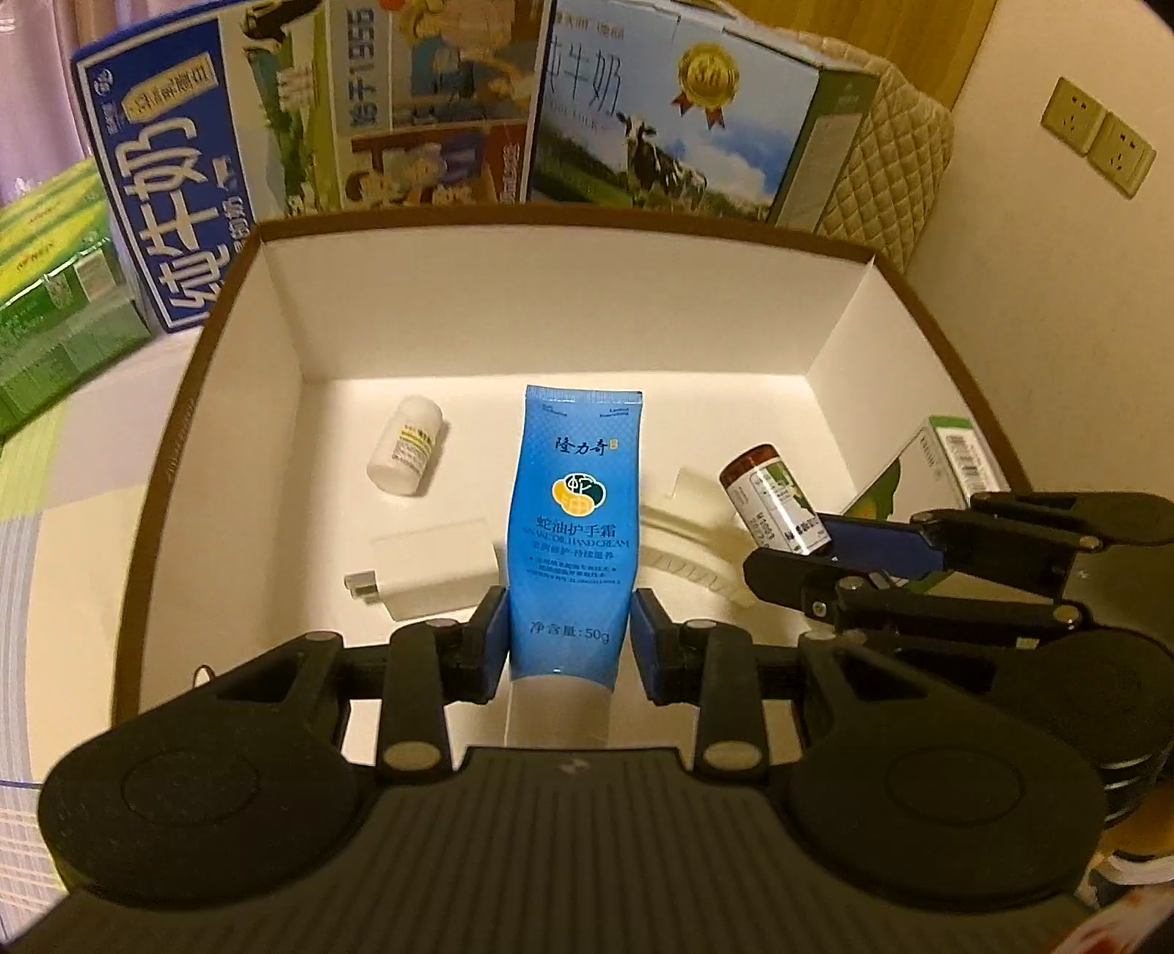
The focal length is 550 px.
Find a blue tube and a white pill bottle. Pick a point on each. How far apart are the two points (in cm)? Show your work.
Blue tube: pixel (572, 544), depth ≈ 16.2 cm
White pill bottle: pixel (401, 455), depth ≈ 25.6 cm
Offset across the image ≈ 8.8 cm
Depth offset = 25.6 − 16.2 = 9.4 cm
Distance = √(offset across the image² + depth offset²) = √(8.8² + 9.4²) = 12.9 cm
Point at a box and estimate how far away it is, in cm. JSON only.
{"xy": [682, 107], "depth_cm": 30.5}
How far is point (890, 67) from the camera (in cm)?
42.3
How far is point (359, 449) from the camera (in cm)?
28.4
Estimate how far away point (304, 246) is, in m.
0.22
